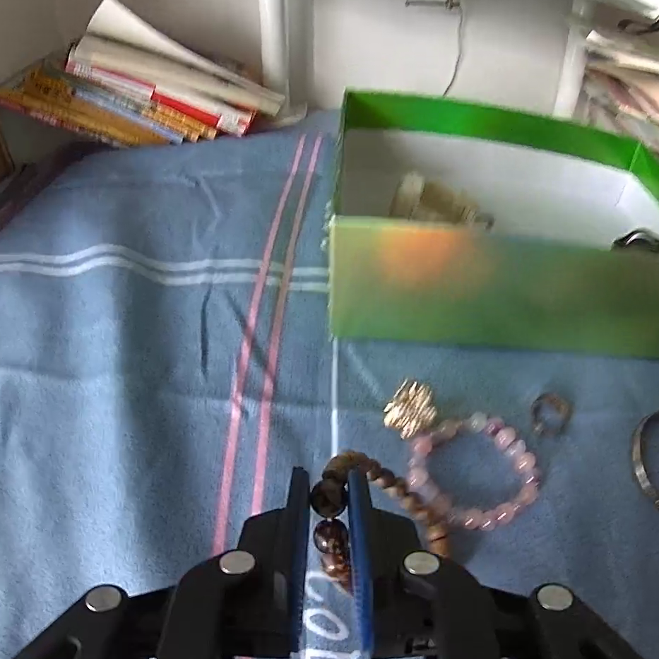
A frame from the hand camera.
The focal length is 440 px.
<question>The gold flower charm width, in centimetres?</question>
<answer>2.1</answer>
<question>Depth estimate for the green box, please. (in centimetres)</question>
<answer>17.7</answer>
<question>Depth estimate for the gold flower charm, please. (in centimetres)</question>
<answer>18.3</answer>
